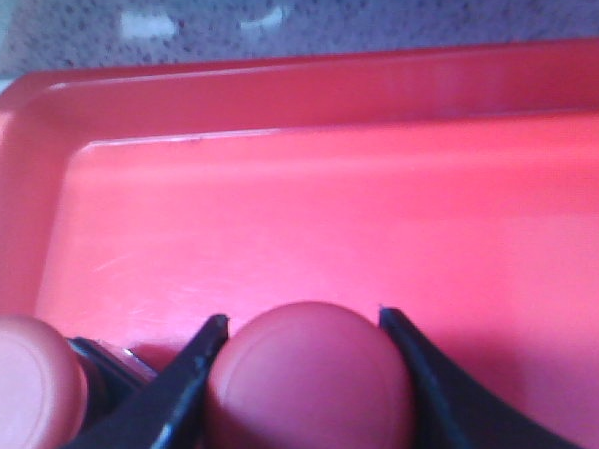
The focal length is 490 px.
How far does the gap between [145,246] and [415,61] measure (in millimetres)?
127

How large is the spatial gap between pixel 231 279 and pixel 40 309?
0.08 meters

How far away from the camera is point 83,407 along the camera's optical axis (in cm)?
11.2

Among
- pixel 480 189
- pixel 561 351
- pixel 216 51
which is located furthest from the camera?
pixel 216 51

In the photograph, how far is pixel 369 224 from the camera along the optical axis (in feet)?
0.64

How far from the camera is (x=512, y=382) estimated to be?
16.9 centimetres

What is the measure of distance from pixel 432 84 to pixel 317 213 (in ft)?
0.22

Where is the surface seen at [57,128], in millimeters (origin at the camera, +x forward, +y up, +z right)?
(211, 41, -103)

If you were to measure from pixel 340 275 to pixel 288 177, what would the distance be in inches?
1.89

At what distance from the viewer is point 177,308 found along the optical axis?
0.19 meters

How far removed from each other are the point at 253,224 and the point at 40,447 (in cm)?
11.3

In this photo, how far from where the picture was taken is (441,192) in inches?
7.77

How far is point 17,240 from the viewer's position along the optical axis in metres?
0.20

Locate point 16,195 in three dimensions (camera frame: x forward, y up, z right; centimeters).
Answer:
(19.7, 1.2, -11.2)

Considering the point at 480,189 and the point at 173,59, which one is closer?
the point at 480,189

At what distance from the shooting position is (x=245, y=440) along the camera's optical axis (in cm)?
8.2

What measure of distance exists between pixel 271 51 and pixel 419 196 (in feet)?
0.32

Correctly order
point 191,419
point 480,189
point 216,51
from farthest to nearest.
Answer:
1. point 216,51
2. point 480,189
3. point 191,419

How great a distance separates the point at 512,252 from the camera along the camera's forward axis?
18.5 cm

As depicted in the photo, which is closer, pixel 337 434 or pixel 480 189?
pixel 337 434

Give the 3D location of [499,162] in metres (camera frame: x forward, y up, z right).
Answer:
(0.199, 0.025, 0.081)

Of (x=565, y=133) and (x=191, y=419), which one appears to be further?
(x=565, y=133)

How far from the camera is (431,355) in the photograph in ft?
0.30
